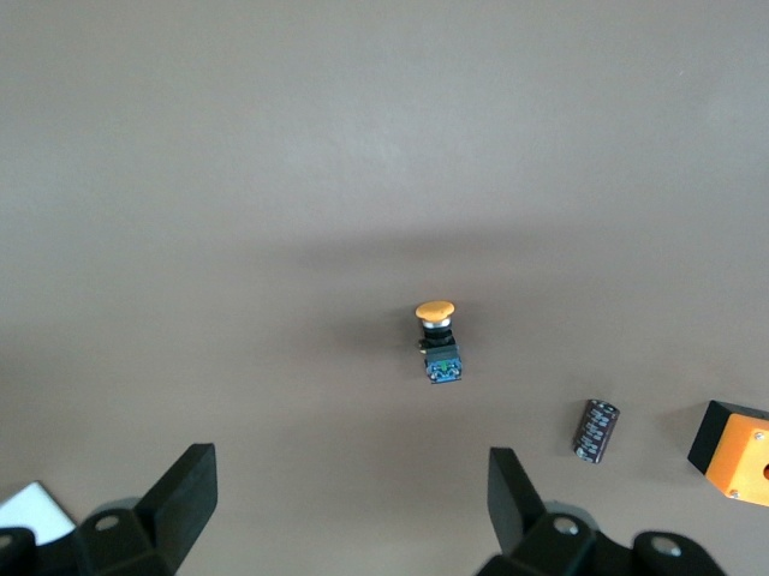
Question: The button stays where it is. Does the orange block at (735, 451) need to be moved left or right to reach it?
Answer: left

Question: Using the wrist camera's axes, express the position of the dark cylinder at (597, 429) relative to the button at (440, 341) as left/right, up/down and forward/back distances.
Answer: right: 168 millimetres, then down: 95 millimetres, then forward: 18 millimetres

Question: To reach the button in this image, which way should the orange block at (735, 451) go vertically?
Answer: up

